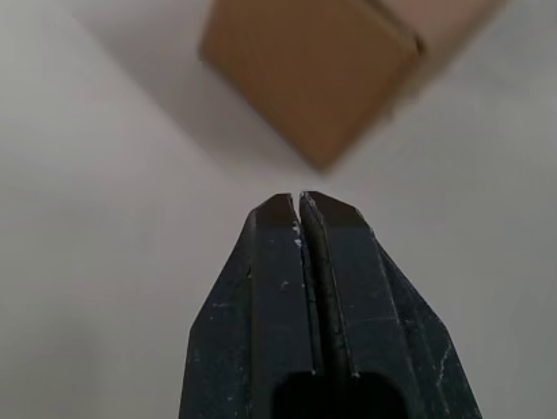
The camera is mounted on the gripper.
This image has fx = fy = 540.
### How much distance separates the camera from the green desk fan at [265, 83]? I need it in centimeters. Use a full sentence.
I can't see the green desk fan here.

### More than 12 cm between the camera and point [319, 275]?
no

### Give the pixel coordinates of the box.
[367, 21]

